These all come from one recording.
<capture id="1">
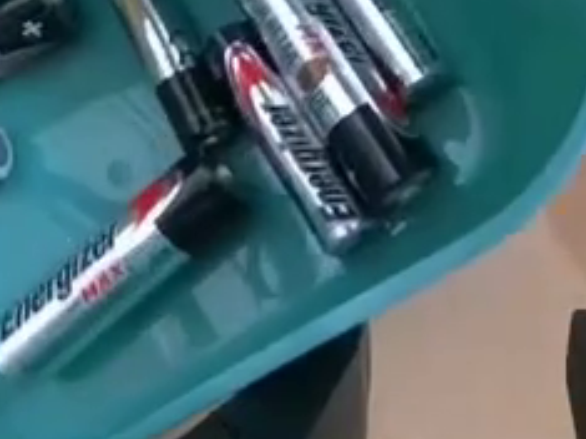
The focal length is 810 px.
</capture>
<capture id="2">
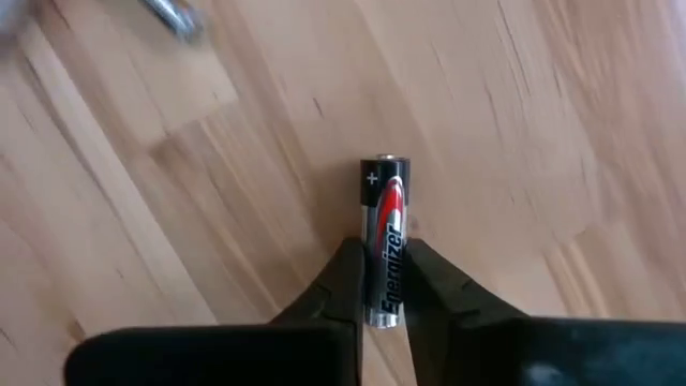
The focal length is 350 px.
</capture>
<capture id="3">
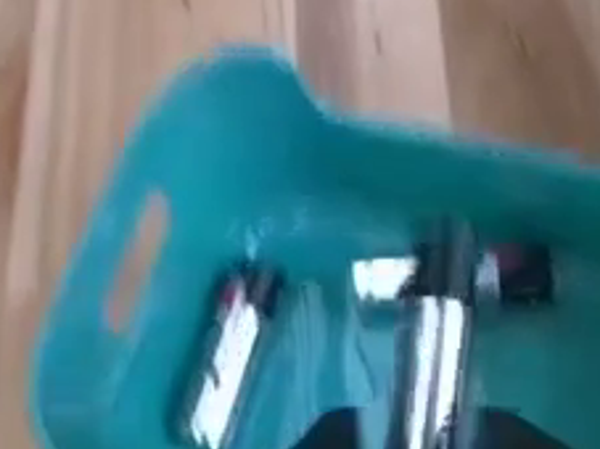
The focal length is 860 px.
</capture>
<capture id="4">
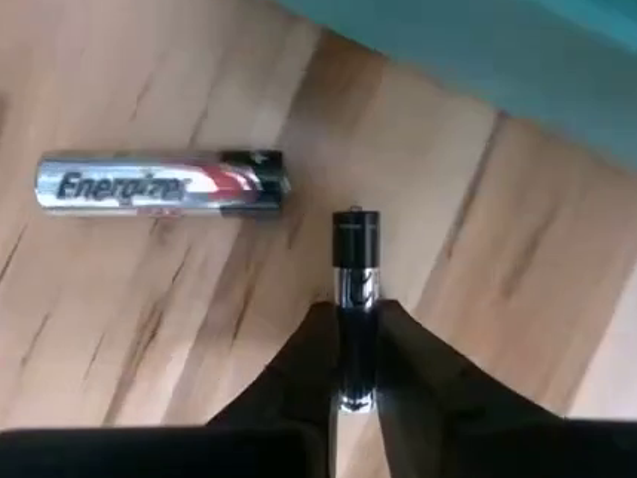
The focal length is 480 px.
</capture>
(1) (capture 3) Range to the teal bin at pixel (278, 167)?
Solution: 22.3 centimeters
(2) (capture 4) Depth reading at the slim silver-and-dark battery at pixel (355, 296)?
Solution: 9.2 centimeters
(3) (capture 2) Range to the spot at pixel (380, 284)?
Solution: 9.4 centimeters
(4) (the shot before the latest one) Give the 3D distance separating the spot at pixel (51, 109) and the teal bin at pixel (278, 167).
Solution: 9.4 centimeters
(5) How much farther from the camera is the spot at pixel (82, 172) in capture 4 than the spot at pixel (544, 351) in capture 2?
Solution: 5.1 centimeters
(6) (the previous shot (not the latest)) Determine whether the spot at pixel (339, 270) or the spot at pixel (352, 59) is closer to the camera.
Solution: the spot at pixel (339, 270)
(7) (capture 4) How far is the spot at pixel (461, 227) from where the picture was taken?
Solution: 9.8 centimeters
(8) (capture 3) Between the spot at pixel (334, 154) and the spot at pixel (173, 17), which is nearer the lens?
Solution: the spot at pixel (334, 154)
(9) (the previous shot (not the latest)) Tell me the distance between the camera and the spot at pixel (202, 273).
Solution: 22.0 centimeters
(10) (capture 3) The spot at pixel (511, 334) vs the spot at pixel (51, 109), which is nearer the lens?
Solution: the spot at pixel (511, 334)
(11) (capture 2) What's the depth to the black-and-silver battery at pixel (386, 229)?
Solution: 9.3 centimeters
